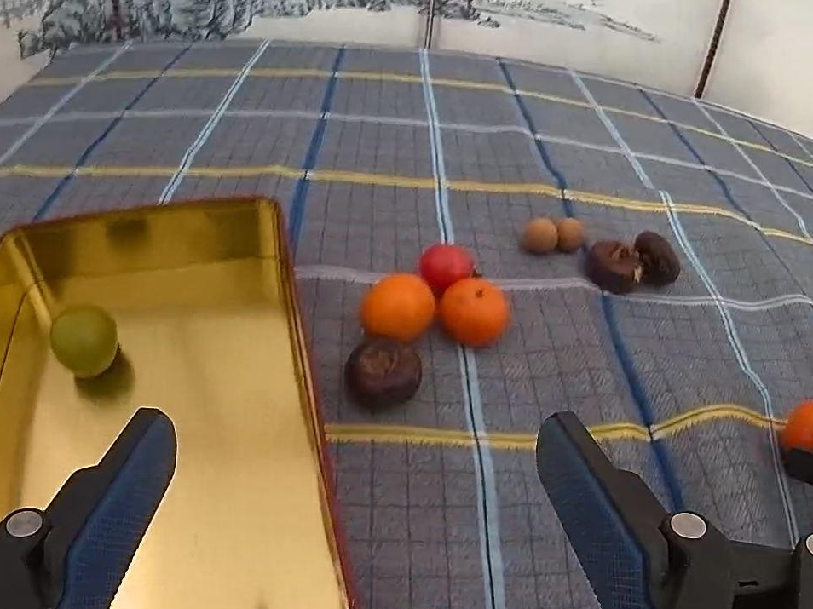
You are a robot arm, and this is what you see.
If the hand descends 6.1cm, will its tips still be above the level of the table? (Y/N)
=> Y
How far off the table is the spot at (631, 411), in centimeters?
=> 0.0cm
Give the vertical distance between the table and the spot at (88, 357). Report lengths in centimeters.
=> 2.2cm
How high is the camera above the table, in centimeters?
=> 22.4cm
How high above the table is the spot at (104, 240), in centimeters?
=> 3.1cm
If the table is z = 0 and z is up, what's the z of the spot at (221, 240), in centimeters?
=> 2.1cm
